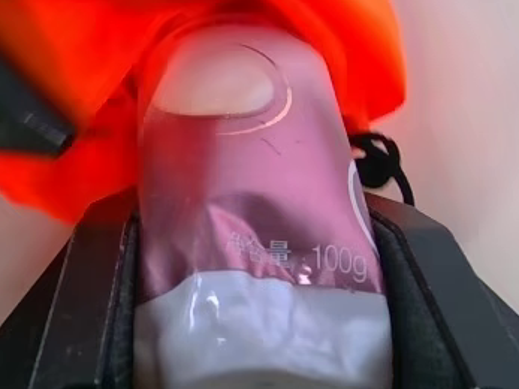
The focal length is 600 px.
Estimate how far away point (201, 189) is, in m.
0.07
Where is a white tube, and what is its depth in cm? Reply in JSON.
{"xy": [252, 262], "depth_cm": 6.5}
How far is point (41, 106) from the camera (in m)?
0.08
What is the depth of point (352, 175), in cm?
7.8
